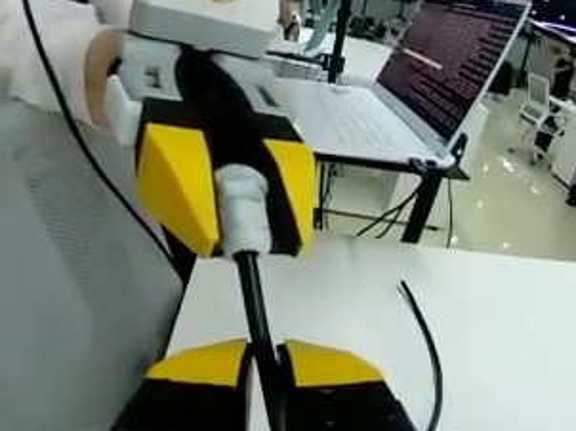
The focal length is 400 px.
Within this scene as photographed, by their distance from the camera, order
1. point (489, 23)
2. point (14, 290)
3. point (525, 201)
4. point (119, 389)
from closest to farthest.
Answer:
point (14, 290) → point (119, 389) → point (489, 23) → point (525, 201)

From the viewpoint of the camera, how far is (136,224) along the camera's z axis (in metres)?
0.36

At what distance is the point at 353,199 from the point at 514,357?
1.81m

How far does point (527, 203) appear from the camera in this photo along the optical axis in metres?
2.87

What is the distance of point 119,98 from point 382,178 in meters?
2.41

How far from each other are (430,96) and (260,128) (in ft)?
1.62

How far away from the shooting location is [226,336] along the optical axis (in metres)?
0.39

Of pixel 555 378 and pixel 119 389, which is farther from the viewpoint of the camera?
pixel 555 378

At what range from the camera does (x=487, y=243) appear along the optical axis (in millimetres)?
2225

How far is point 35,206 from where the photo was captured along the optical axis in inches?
9.55

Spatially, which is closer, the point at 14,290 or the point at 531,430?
the point at 14,290

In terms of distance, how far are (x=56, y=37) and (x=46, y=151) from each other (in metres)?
0.08

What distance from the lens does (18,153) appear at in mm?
230

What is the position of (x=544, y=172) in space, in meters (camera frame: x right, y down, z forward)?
(2.769, -0.376, 3.691)

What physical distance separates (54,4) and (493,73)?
1.603 ft

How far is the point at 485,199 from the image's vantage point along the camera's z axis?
2.78 metres

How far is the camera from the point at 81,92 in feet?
0.77

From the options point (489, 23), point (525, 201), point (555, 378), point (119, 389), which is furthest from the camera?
point (525, 201)

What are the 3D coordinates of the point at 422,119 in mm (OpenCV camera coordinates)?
(204, -141, 572)

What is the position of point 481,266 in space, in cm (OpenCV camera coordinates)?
(30.3, 8.6, 57.9)

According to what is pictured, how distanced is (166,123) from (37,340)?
0.662 feet

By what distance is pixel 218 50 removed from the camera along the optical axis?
0.20m

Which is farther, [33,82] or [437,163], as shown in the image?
[437,163]
